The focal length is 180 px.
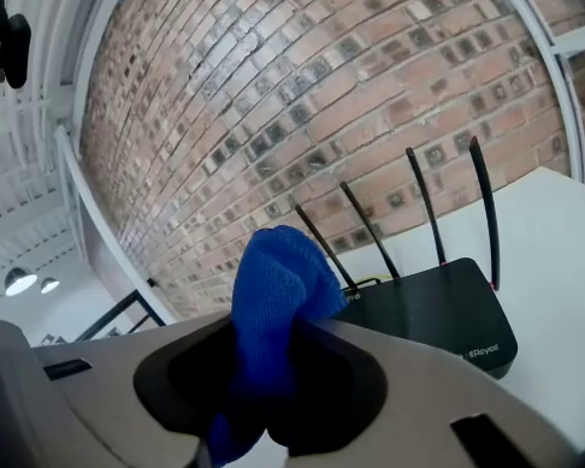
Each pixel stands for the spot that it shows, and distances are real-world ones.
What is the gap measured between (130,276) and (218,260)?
0.950 metres

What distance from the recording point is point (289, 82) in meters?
0.390

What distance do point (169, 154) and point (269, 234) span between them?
0.808m

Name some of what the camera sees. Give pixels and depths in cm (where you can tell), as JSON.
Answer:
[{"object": "cloth", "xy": [277, 292], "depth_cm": 9.6}, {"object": "router", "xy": [439, 315]}]

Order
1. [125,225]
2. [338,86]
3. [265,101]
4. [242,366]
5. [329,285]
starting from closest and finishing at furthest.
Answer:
[242,366] → [329,285] → [338,86] → [265,101] → [125,225]

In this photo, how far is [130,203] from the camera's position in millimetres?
939

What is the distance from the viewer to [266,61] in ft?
1.221

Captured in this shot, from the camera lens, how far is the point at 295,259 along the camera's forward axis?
107 mm

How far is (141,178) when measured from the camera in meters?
0.774

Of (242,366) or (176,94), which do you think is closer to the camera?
(242,366)

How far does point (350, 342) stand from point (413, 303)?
0.252 m

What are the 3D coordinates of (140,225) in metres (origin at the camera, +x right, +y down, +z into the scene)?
(-1.053, -0.042, 1.008)

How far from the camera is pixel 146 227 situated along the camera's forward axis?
3.242ft

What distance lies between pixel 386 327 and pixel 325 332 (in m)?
0.227

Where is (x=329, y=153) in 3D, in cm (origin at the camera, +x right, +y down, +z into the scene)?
(10.2, -21.3, 45.9)

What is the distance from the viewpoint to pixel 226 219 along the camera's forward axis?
2.276ft

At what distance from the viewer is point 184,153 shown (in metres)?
0.603

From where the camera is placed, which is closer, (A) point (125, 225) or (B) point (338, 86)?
(B) point (338, 86)
